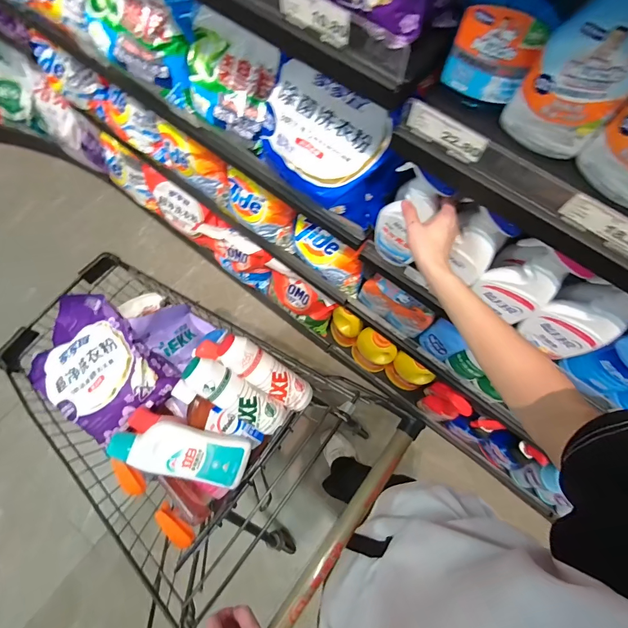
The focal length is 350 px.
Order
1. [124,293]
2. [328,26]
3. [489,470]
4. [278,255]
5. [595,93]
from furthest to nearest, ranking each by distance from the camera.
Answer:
[489,470] → [278,255] → [124,293] → [328,26] → [595,93]

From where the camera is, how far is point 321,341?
134.5 cm

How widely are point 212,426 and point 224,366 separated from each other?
0.132m

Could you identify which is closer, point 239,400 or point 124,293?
point 239,400

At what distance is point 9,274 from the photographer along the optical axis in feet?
5.469

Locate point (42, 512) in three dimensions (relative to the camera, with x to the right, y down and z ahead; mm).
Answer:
(-990, 726, 1292)

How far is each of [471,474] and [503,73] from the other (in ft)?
4.218

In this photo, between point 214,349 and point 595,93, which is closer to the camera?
point 595,93

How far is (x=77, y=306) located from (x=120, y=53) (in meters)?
0.512

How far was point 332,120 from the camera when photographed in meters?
0.549

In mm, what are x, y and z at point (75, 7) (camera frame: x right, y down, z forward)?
(-501, -644, 743)

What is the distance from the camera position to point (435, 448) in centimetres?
133.2

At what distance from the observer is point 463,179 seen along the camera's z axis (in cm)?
42.8

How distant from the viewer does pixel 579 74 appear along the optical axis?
33.3 cm

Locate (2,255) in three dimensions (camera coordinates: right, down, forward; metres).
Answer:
(-1.526, -0.285, 1.735)

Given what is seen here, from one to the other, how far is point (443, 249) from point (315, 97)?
296 millimetres

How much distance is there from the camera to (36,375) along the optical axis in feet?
2.438

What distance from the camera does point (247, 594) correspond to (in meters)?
1.170

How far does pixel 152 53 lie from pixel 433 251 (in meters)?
0.636

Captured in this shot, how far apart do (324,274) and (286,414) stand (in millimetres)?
379

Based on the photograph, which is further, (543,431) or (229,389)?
(229,389)

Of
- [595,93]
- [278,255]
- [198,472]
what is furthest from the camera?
[278,255]

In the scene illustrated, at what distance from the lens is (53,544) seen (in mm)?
1259
